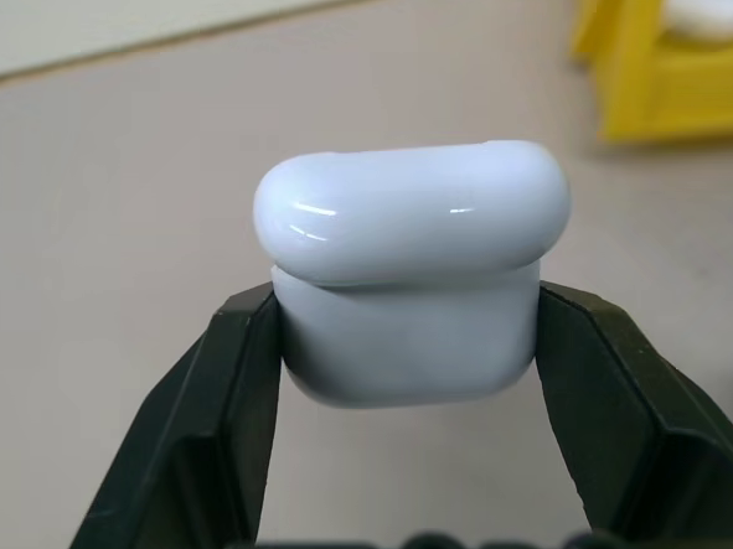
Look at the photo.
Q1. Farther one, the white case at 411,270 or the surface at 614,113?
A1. The surface at 614,113

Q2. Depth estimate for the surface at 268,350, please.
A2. 8.3cm

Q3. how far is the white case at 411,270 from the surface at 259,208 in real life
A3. 2.6cm

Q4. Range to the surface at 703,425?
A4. 6.1cm

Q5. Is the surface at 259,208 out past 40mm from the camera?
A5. Yes

